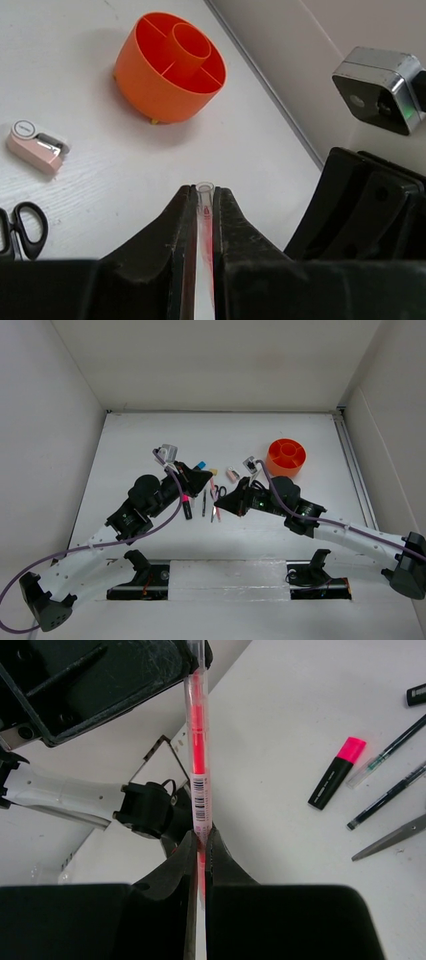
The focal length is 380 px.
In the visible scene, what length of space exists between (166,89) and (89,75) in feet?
0.424

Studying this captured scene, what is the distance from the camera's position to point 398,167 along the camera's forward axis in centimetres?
19.5

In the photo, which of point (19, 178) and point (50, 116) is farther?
point (50, 116)

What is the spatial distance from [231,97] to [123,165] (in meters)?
0.288

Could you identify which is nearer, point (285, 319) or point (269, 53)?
point (285, 319)

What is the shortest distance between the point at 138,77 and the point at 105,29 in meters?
0.165

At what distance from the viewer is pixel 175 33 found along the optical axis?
50.9cm

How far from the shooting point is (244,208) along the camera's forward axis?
22.95 inches

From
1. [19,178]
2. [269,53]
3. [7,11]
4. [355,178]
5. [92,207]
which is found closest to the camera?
[355,178]

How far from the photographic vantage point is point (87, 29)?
58.0 centimetres

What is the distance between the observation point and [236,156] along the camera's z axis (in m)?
0.632

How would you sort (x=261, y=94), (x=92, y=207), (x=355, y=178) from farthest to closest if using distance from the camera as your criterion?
1. (x=261, y=94)
2. (x=92, y=207)
3. (x=355, y=178)

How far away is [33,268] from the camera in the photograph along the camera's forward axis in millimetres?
34

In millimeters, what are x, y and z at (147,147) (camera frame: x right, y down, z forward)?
(-92, -18, 533)

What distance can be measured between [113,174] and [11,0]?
29.1 centimetres

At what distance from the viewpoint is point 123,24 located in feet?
2.077

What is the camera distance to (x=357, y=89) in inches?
7.57

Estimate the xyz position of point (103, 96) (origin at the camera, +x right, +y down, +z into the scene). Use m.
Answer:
(-0.154, -0.090, 0.533)

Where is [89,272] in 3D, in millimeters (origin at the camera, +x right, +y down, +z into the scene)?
(-12, 11, 37)

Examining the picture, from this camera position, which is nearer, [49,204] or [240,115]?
[49,204]

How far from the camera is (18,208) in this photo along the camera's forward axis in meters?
0.389

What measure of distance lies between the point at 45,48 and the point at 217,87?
24.3cm

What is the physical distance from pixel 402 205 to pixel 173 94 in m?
0.366
